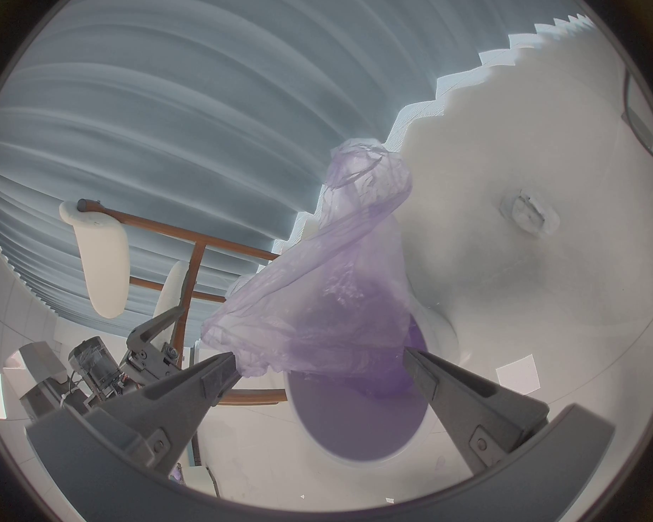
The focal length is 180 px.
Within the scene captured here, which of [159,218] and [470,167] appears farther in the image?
[159,218]

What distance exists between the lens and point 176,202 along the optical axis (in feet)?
1.981

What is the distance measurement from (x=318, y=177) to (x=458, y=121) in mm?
493

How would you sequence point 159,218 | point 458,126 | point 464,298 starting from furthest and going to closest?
point 159,218 → point 458,126 → point 464,298

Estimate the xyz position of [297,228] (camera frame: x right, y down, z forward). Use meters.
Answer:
(-0.129, -0.148, 0.824)

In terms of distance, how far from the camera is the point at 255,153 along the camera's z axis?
0.552 metres

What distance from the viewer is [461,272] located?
320 millimetres

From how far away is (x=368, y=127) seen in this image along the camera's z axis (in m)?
0.483

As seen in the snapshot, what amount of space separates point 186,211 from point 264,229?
35.3cm

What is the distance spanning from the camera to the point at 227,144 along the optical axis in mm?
486

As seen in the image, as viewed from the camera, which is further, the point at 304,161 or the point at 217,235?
the point at 217,235

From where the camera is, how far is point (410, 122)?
1.664 ft

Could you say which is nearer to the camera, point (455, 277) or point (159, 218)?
point (455, 277)

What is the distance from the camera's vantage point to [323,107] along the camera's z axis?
463 millimetres

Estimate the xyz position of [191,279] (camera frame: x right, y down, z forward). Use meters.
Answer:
(-0.368, 0.049, 0.429)

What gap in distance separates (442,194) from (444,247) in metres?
0.132

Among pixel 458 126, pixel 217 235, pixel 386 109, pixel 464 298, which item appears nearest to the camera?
pixel 464 298

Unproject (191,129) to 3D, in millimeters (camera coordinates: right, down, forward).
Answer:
(-402, -400, 402)

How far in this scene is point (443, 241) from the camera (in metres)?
0.361

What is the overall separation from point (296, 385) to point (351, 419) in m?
0.099

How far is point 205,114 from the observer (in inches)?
15.66

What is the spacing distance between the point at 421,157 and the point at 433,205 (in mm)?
167

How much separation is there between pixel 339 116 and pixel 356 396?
28.04 inches
